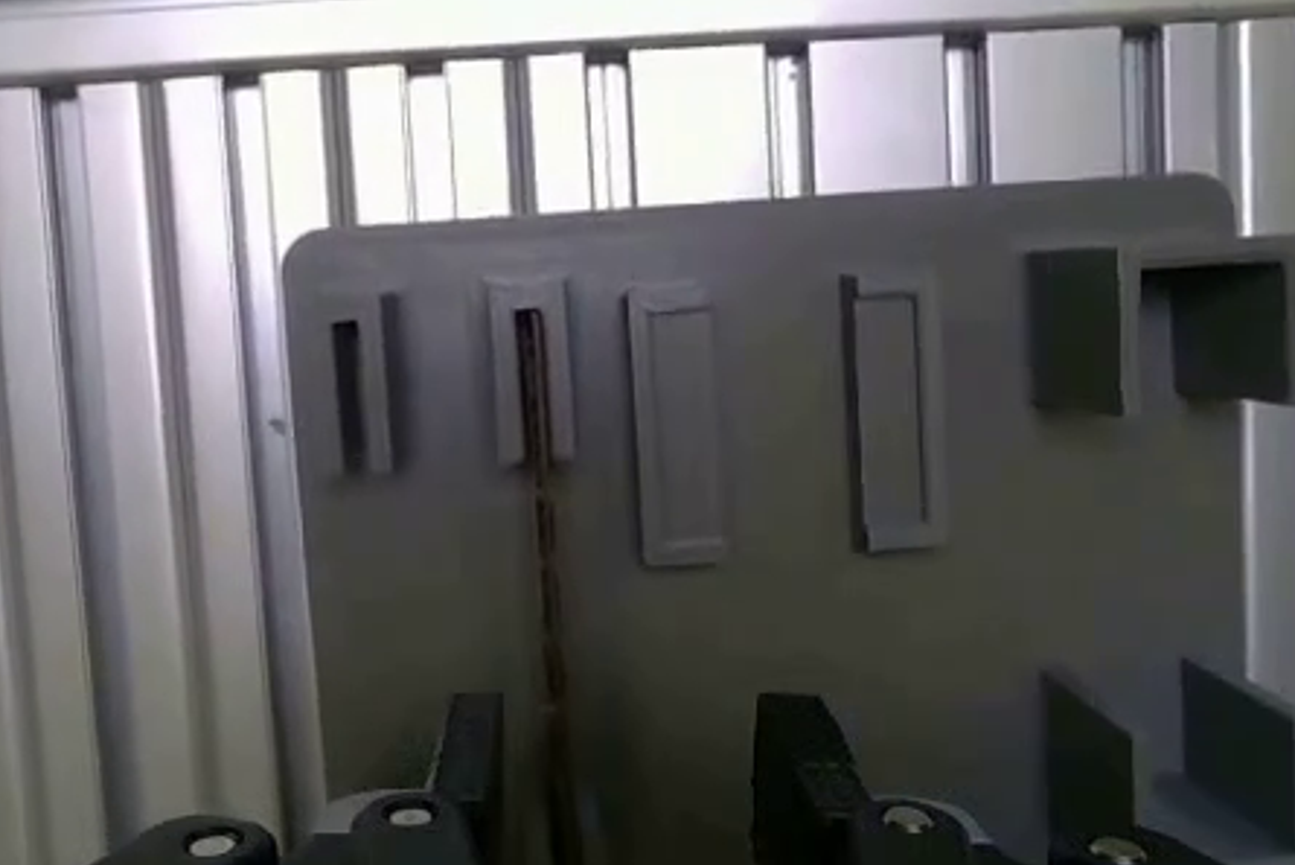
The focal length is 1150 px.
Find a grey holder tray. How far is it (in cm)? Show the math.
Location: (900, 447)
Opposite edges: (315, 646), (1241, 584)
Size in pixels = √((1241 - 315)² + (646 - 584)²) = 928 px
True size ≈ 20.6 cm
Distance = focal length × true size / size in pixels = 1150 × 20.6 / 928 = 25.5 cm
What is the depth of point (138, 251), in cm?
25.1
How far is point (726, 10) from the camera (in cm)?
24.9
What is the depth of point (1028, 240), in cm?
24.6
